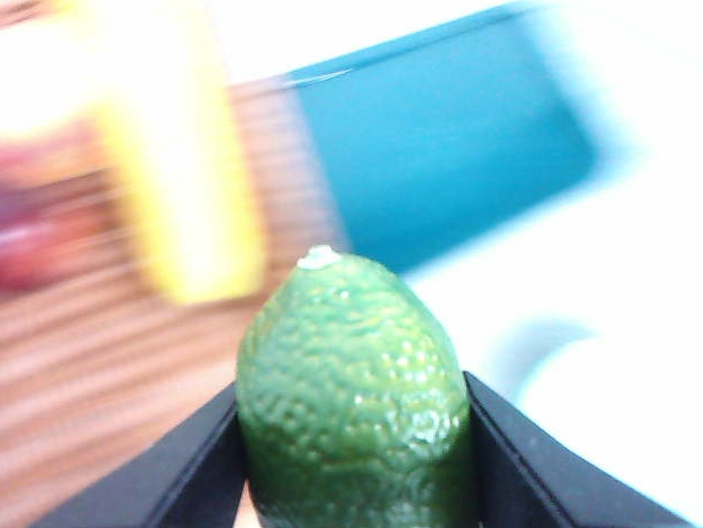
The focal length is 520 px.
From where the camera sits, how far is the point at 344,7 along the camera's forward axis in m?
0.37

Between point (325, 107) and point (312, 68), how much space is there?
3.0 centimetres

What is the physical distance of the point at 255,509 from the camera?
101mm

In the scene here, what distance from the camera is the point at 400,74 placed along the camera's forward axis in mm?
360

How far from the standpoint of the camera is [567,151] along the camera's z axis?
1.219ft

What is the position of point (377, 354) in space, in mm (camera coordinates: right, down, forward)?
(4, 16, 89)

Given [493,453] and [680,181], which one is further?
[680,181]

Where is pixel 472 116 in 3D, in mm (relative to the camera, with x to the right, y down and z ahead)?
(85, -103, 360)

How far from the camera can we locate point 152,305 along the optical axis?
0.941 ft

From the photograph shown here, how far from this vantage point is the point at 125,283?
28.7 cm

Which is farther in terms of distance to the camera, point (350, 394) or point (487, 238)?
point (487, 238)

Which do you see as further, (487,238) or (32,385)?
(487,238)

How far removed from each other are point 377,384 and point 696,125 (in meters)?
0.43

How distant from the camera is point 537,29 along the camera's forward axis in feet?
1.29

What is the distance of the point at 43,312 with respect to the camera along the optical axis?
27.6 cm

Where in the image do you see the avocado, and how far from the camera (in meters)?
(357, 389), 0.085 meters

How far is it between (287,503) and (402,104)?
0.31 metres

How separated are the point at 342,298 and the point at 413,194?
0.25m
